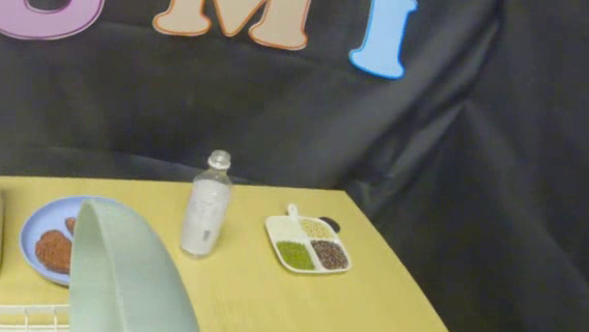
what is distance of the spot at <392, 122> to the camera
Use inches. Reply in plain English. Along the camera's viewing axis, the spot at <392, 122> is 40.4 in out.
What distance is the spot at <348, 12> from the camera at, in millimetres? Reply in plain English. The range from the camera to the spot at <348, 12> is 822 mm.
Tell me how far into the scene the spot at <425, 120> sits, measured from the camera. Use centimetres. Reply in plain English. The spot at <425, 120> has a depth from the camera of 109.7 cm.
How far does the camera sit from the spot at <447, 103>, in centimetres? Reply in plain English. The distance between the lens and the spot at <447, 103> is 108.5 cm.
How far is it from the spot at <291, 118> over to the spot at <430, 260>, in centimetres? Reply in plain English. The distance separating the spot at <291, 118> and the spot at <430, 260> is roughly 75.7 cm.
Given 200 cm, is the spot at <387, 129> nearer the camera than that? Yep
